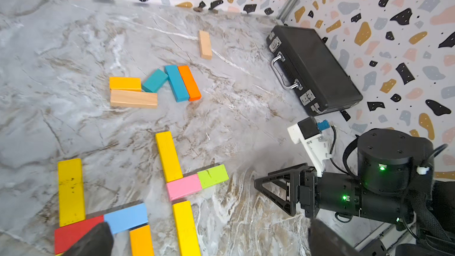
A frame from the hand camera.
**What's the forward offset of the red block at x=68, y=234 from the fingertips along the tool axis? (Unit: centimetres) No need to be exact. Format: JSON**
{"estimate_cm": 11}

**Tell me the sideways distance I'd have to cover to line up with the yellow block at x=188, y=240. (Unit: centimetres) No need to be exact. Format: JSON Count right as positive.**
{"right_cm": -3}

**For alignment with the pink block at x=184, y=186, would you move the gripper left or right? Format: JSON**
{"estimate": "left"}

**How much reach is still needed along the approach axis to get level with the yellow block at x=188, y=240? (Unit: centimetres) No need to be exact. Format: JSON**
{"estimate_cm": 14}

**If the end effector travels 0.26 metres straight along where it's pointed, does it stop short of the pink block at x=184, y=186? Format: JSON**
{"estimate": false}

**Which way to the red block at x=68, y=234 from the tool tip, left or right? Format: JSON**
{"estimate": "left"}

